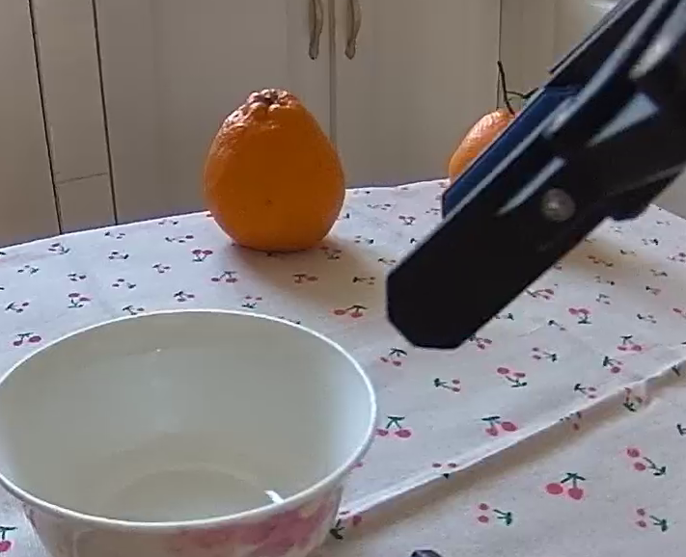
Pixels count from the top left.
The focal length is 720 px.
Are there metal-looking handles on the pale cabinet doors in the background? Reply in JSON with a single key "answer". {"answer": "yes"}
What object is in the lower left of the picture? A white bowl
i need the depth for the lone bowl located at (x=178, y=460)
Use cm. A rough figure will do. Digits only. 24
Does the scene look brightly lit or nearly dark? Brightly lit
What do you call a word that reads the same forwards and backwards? A palindrome
